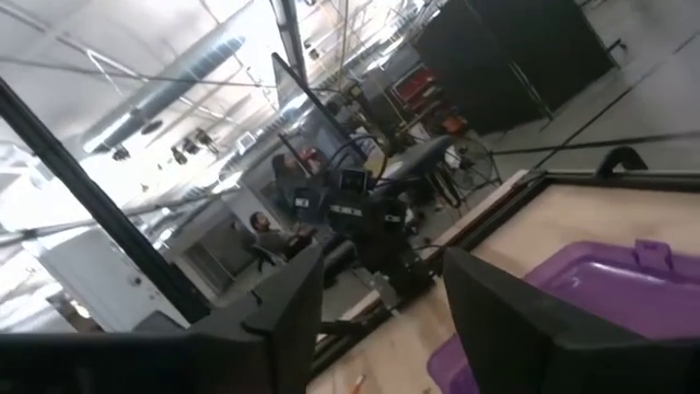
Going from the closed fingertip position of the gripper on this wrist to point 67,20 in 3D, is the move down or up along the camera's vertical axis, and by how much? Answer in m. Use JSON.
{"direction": "up", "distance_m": 1.320}

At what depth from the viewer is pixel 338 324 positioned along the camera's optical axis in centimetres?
72.8

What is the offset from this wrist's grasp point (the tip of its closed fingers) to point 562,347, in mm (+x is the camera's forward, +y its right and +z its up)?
(-54, 23, -5)

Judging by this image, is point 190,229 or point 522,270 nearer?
point 522,270

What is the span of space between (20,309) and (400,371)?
4805 millimetres

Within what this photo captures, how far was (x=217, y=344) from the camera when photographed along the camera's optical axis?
0.041m

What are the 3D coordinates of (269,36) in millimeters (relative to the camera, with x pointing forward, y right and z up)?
(3879, -889, 1779)

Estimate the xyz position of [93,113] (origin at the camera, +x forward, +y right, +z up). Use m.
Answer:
(3.422, -2.501, 0.834)

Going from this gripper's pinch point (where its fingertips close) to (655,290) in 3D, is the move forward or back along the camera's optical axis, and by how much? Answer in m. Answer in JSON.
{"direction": "forward", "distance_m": 0.263}

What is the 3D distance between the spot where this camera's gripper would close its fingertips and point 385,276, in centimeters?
65.5

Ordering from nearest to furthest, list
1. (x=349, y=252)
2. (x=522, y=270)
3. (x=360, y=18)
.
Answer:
(x=522, y=270)
(x=349, y=252)
(x=360, y=18)

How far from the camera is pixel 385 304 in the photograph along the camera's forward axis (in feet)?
2.397

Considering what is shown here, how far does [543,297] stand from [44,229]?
481.8 centimetres

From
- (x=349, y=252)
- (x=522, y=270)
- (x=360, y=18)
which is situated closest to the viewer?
(x=522, y=270)

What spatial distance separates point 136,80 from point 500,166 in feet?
12.328

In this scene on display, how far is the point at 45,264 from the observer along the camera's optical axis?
3587mm

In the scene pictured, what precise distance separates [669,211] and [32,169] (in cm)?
449.8

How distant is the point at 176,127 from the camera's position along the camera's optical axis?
14.248 feet

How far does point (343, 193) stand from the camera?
598 mm

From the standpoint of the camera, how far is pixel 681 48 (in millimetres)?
3047

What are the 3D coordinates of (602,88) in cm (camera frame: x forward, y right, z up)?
(352.1, 251.6, 111.0)

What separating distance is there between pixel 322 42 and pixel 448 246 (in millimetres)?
4337

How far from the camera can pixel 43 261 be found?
358.9 cm

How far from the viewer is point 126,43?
3.040m

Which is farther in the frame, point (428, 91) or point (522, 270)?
point (428, 91)

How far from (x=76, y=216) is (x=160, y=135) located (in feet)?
4.099

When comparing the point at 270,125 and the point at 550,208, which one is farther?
the point at 270,125
